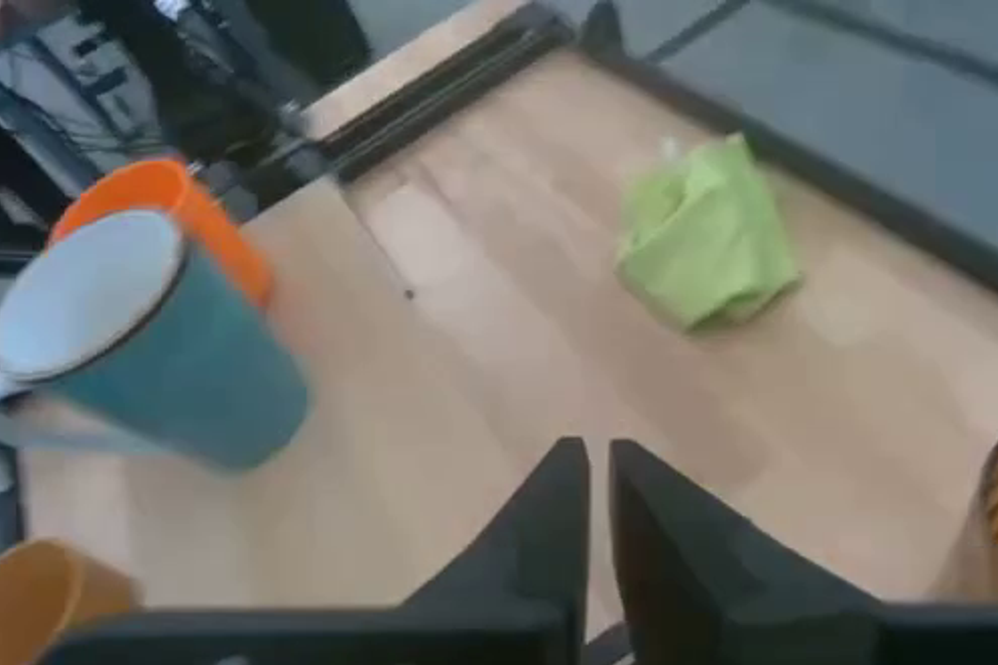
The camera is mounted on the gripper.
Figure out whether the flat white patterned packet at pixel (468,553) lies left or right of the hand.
I don't see the flat white patterned packet anywhere in the frame.
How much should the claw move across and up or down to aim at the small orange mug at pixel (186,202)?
Left by 20.5 cm and up by 1.2 cm.
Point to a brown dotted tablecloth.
I don't see a brown dotted tablecloth.
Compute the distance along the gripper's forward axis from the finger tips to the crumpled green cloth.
About 40.5 cm.
